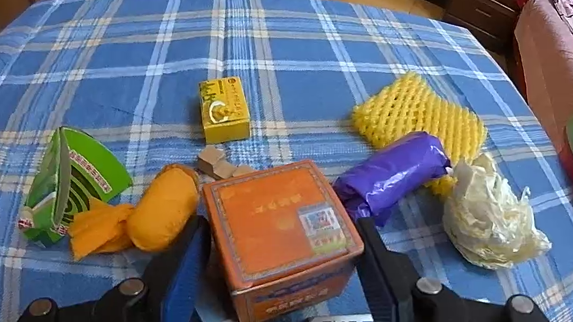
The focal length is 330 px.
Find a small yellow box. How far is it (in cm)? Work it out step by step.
Position in the image: (224, 111)
Endpoints: (200, 113), (247, 106)
Apparent span = √((247 - 200)² + (113 - 106)²) = 48 px
Actual span ≈ 2.8 cm
Depth = focal length × actual span / apparent span = 330 × 2.8 / 48 = 19.2 cm
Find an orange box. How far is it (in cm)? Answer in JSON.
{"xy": [283, 231], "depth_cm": 10.3}
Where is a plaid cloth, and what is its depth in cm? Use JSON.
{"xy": [127, 63], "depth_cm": 23.2}
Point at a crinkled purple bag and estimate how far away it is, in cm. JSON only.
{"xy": [390, 173], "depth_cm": 15.6}
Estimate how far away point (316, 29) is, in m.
0.298
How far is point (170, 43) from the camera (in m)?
0.254
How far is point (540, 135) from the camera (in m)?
0.241
